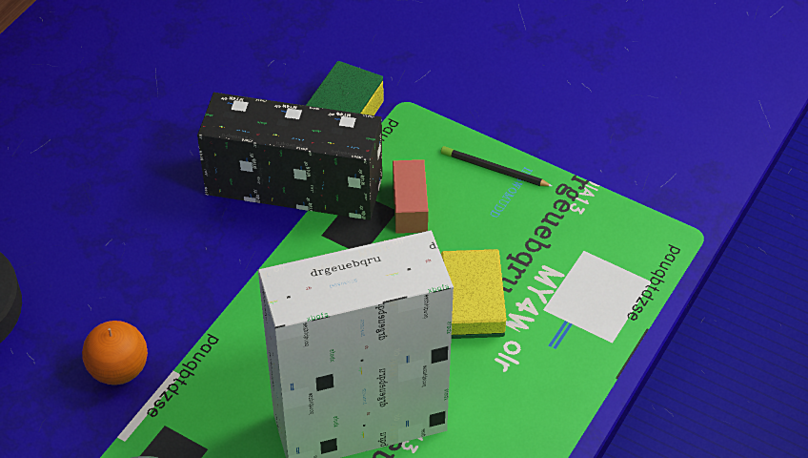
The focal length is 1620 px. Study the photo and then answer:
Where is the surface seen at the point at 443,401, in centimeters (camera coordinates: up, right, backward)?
(-15.8, 3.6, -148.5)

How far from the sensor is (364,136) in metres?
1.637

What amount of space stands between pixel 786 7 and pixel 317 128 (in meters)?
0.614

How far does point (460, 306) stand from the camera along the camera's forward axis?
1.584 meters

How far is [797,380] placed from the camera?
2.361 meters

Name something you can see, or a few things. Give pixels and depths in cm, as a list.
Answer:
- box (358, 346): 138.0 cm
- block (410, 196): 166.5 cm

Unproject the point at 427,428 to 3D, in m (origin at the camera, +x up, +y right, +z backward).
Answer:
(-0.187, 0.022, -1.514)

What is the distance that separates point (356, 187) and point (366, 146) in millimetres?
49

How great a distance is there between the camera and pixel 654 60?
184.1 centimetres

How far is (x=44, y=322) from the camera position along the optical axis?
160.7 centimetres

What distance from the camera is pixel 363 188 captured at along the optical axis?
165.2cm

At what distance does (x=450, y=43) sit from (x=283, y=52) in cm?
19.1

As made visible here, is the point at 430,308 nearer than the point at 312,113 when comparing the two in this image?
Yes

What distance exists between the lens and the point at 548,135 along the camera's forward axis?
5.799 ft

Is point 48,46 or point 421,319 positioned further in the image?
point 48,46

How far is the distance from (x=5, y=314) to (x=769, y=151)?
82.1 centimetres

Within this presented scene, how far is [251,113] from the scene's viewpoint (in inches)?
65.24

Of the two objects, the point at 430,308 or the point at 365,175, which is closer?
the point at 430,308
